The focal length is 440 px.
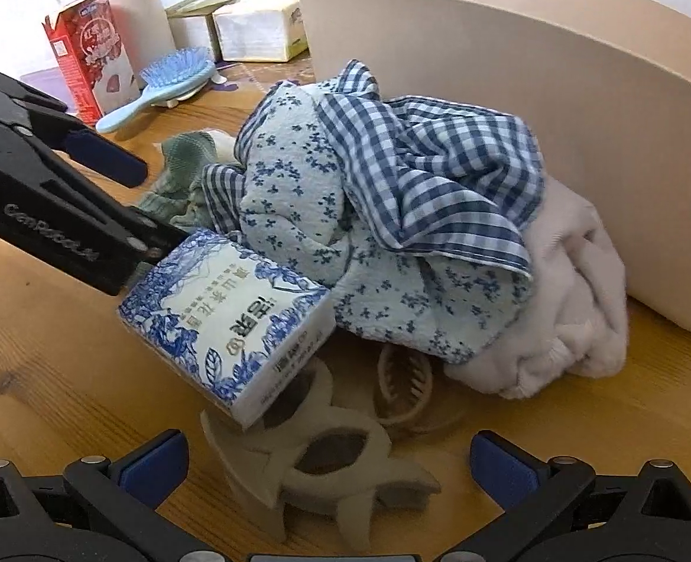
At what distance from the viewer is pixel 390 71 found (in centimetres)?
17.6

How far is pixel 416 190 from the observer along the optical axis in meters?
0.121

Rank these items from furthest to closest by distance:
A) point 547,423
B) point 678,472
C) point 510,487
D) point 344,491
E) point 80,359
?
1. point 80,359
2. point 547,423
3. point 344,491
4. point 510,487
5. point 678,472

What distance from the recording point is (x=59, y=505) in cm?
6.9

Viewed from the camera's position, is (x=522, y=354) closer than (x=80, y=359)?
Yes

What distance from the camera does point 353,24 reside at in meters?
0.171

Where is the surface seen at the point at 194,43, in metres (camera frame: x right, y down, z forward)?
(-0.145, -0.239, 0.379)

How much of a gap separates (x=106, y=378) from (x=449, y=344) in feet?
0.459

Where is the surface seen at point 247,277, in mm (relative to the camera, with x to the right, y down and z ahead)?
(-29, -1, 131)

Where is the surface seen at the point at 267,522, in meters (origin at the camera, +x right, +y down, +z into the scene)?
(-0.024, 0.073, 0.121)

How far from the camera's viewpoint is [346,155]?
0.137m

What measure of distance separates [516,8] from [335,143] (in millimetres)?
237

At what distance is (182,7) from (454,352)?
438 mm

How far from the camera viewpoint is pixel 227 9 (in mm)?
343

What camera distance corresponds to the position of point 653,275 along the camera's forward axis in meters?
0.150

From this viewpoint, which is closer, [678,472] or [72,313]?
[678,472]

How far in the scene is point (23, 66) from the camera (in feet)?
1.805

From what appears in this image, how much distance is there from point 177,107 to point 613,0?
0.339 metres

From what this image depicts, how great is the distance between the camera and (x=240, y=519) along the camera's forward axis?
0.130m

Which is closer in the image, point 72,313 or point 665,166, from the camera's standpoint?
point 665,166

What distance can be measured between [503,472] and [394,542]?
48 mm

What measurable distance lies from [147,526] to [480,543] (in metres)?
0.054

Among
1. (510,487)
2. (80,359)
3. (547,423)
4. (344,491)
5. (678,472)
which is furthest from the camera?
(80,359)
